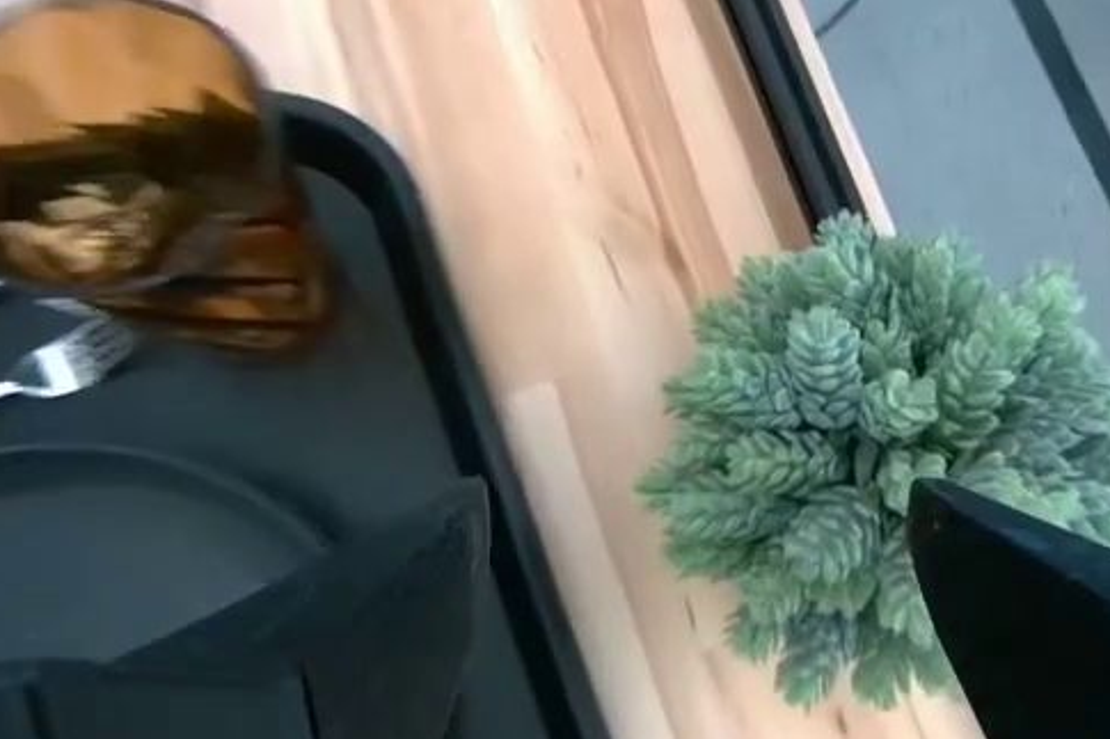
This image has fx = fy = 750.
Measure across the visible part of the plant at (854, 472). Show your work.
Real size ≈ 13.2 cm
Opposite edges: (694, 576), (1081, 327)
Size in pixels = √((1081 − 694)² + (576 − 327)²) = 460 px
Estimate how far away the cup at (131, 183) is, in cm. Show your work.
Real size ≈ 8.8 cm
Opposite edges: (99, 308), (178, 7)
Size in pixels = √((178 − 99)² + (308 − 7)²) = 311 px
Distance = focal length × real size ÷ size in pixels = 750 × 8.8 ÷ 311 = 21.2 cm
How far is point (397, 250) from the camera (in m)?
0.311
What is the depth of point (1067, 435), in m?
0.200
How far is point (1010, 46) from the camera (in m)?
1.487
